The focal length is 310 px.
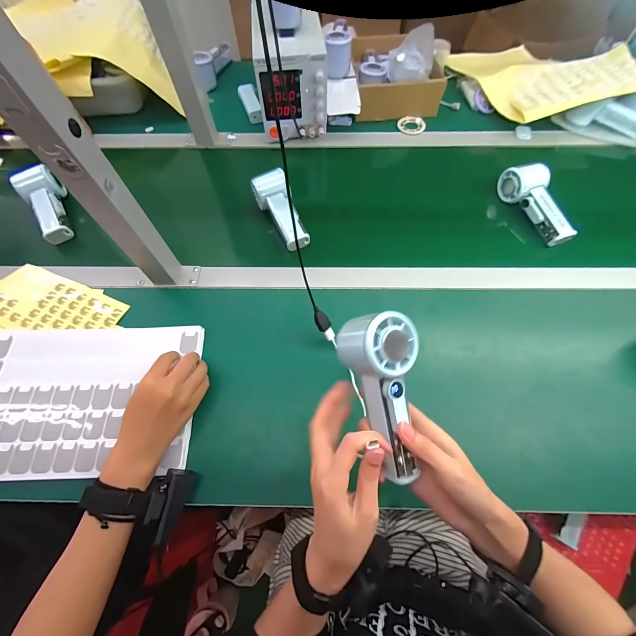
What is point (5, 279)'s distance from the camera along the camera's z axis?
514mm

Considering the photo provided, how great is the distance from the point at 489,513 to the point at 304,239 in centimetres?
42.9

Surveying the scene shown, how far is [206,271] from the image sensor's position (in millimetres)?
518

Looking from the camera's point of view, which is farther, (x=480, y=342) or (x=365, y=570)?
(x=480, y=342)

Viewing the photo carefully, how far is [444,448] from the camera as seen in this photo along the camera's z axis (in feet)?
0.923

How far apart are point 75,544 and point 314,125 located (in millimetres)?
738

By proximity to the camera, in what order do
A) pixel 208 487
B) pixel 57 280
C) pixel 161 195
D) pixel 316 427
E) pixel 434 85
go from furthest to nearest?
pixel 161 195
pixel 434 85
pixel 57 280
pixel 208 487
pixel 316 427

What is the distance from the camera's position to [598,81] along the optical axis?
622 mm

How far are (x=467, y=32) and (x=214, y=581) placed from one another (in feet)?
9.490

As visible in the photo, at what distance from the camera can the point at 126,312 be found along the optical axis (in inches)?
19.01

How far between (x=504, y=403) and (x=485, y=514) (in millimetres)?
186

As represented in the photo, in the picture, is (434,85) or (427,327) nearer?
(427,327)

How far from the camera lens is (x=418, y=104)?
667 millimetres

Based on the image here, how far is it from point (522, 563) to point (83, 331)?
603 millimetres

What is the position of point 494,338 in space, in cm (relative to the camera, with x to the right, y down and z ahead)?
(25.4, 3.0, 44.7)

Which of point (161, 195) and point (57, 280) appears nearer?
point (57, 280)

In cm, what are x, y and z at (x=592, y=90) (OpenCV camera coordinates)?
(53.9, -44.6, 61.1)

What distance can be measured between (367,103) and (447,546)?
2.711 feet

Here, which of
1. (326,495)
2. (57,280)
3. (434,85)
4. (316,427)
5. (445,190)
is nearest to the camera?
(326,495)

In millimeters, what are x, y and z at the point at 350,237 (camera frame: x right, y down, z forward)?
(100, -246, 955)

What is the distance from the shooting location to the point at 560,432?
0.397 m

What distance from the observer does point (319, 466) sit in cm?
27.6

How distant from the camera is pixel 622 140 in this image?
2.152ft
